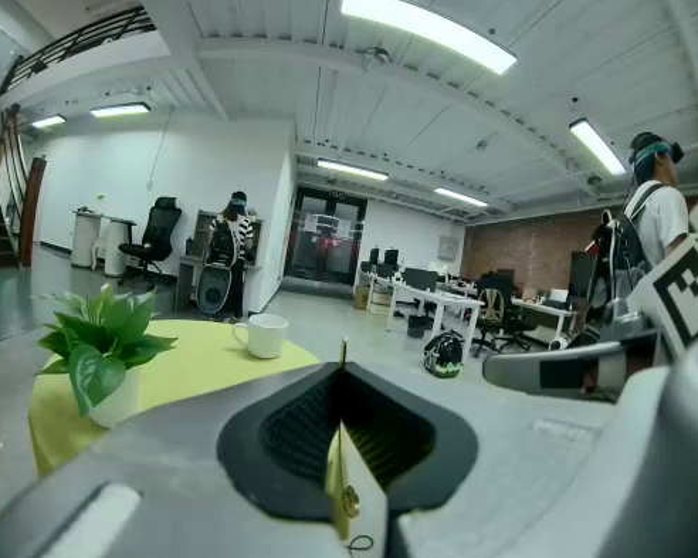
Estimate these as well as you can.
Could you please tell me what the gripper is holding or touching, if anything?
The gripper has a thin, flat, gold-coloured object between its dark jaws.

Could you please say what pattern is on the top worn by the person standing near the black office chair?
The top has black and white stripes.

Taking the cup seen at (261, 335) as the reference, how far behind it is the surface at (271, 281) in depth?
About 2.82 m

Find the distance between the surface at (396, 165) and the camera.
About 3.33 m

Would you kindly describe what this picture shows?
A gripper is seen up close beside a round table with a yellow top, a potted plant and a white mug, in a bright office with desks, chairs and two people wearing headgear and backpacks.

